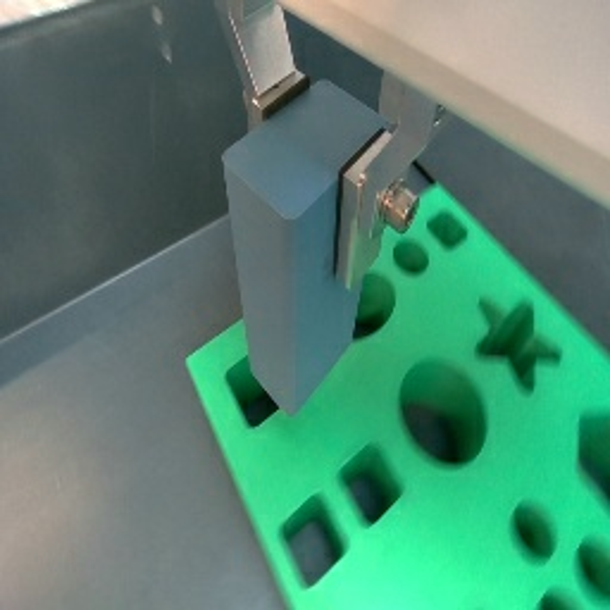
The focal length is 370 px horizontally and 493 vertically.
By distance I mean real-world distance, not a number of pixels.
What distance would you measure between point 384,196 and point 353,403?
0.135 metres

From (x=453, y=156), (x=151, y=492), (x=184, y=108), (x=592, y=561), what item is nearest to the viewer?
(x=592, y=561)

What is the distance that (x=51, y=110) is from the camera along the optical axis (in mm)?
258

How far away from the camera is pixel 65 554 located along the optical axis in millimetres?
234

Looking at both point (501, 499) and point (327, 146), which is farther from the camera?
point (501, 499)

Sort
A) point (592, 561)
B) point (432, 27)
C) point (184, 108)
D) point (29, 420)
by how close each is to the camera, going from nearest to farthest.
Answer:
1. point (432, 27)
2. point (592, 561)
3. point (29, 420)
4. point (184, 108)

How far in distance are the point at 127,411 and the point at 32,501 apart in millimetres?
71

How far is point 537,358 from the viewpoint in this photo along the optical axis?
0.258 meters

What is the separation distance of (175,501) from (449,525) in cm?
17.2

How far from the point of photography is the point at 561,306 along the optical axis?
31.3cm

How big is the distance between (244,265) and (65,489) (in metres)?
0.207

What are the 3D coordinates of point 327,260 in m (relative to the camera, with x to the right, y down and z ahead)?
(0.010, -0.012, 0.130)

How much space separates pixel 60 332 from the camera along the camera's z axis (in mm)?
305

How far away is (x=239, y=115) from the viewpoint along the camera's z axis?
33.3cm

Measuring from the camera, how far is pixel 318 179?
111 mm

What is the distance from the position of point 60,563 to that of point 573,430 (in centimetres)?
32.1

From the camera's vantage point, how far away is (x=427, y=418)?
0.900 ft

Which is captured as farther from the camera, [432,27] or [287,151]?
[287,151]

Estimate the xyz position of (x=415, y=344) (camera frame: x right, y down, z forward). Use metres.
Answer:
(0.078, 0.020, 0.246)

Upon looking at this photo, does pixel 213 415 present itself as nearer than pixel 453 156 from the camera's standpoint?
Yes

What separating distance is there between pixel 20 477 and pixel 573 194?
0.449 m

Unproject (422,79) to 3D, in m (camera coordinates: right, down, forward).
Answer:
(0.025, -0.034, 0.075)

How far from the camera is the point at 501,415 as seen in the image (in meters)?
0.225
